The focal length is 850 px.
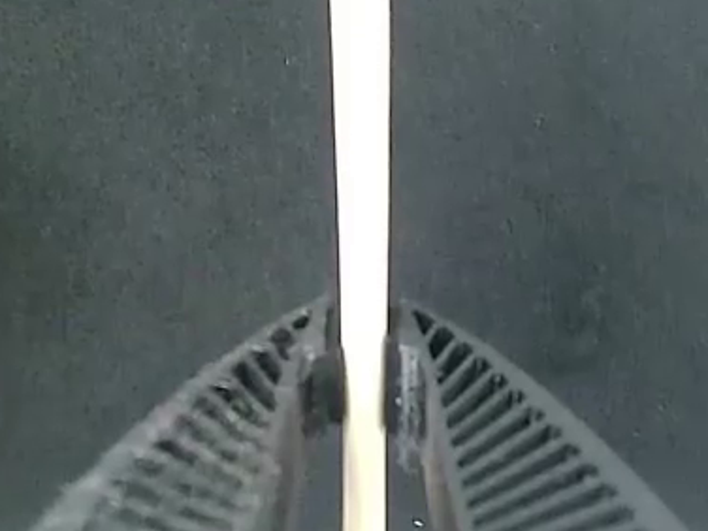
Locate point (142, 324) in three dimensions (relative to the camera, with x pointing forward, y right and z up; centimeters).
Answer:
(27.2, -6.5, -1.8)

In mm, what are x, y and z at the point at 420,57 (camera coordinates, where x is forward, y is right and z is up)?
(313, 25, 78)

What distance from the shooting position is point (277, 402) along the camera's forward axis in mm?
113

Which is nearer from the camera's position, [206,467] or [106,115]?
[206,467]

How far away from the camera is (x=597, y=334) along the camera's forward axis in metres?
0.30

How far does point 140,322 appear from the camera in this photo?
27.1 cm

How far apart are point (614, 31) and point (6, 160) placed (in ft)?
0.75

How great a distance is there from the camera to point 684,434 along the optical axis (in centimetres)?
29.9

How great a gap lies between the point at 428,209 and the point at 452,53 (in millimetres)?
64

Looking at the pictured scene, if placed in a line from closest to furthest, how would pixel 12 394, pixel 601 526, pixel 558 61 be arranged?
pixel 601 526 → pixel 12 394 → pixel 558 61

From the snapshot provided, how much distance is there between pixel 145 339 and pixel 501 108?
0.15m

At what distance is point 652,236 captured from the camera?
315 mm

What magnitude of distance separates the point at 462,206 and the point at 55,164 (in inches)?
5.31

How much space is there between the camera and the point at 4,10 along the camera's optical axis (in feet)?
0.94

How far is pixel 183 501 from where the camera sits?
0.10 meters

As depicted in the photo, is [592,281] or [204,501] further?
[592,281]

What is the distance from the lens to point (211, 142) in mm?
289

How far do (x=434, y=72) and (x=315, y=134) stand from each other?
0.05 m

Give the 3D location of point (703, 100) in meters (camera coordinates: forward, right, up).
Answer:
(0.335, 0.142, 0.067)

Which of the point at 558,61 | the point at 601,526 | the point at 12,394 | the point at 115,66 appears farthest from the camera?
the point at 558,61

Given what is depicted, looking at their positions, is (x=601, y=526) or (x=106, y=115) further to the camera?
(x=106, y=115)

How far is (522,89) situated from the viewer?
31.9cm
